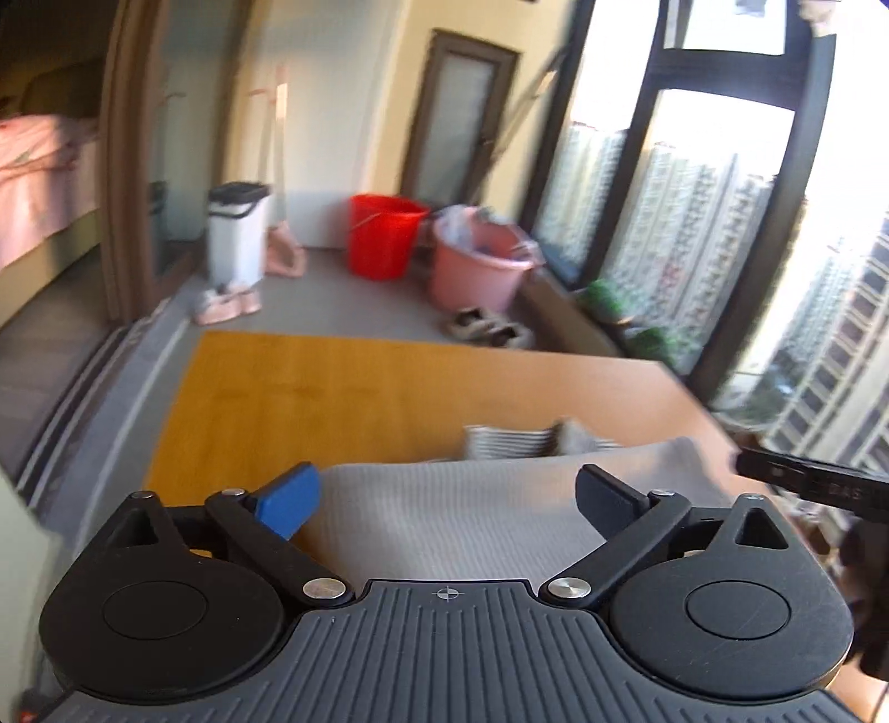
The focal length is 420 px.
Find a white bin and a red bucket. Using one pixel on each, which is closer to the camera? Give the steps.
White bin: pixel (239, 204), depth ≈ 119.6 cm
Red bucket: pixel (384, 222), depth ≈ 157.4 cm
Depths: 119.6 < 157.4
Closer to the camera: white bin
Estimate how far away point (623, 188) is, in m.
1.27
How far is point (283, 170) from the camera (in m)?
1.59
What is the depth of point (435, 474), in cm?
21.5
